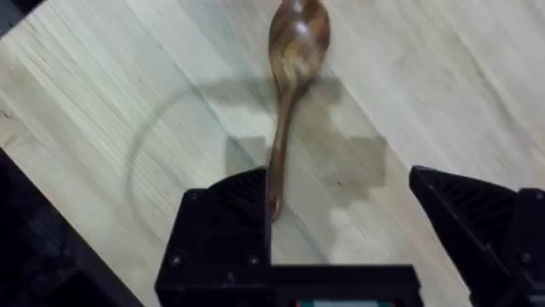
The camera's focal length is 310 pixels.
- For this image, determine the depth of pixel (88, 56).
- The depth is 361 mm.
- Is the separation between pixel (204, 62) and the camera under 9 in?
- nope
